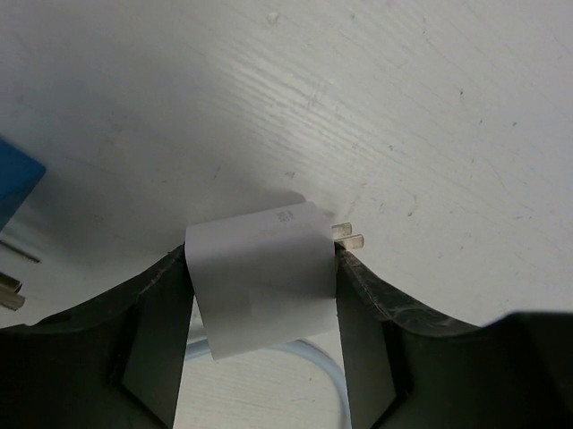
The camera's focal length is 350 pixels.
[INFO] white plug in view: true
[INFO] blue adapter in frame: true
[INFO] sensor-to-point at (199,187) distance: 15 cm
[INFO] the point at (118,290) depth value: 10 cm
